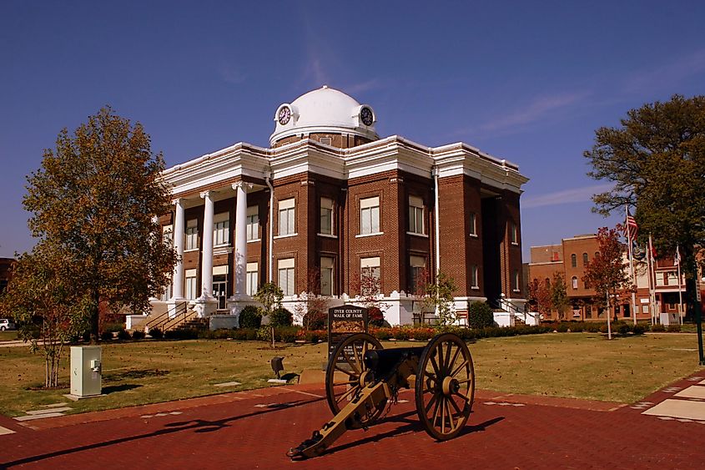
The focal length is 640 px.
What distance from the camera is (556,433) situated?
380 inches

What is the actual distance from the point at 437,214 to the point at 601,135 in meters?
22.5

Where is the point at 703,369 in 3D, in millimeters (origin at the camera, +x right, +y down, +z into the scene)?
(9765, 3734, 17766)

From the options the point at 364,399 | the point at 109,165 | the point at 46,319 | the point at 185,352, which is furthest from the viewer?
the point at 109,165

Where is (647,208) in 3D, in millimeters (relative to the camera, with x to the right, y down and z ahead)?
(15527, -1404, 33594)

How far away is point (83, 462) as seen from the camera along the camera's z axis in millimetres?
8266

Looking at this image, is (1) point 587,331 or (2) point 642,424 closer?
(2) point 642,424

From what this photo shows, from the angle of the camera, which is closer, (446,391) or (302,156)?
(446,391)

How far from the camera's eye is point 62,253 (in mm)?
29984

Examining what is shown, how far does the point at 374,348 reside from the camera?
10.9 metres

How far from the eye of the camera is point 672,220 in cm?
2378

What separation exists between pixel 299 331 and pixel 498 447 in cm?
2273

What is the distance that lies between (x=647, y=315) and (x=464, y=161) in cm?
4935

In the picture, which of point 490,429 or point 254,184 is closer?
point 490,429

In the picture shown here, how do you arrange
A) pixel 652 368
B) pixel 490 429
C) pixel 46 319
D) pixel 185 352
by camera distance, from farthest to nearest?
pixel 185 352
pixel 652 368
pixel 46 319
pixel 490 429

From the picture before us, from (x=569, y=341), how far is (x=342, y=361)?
18.7 meters

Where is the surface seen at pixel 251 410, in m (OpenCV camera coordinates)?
(-1.95, 3.39, 12.36)

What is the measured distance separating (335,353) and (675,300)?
77.2m

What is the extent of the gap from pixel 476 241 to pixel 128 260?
20.8 m

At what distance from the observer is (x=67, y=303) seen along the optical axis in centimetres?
1591

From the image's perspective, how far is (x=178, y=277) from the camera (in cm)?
4347

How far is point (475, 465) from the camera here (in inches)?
305

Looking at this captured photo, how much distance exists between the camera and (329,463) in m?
7.93
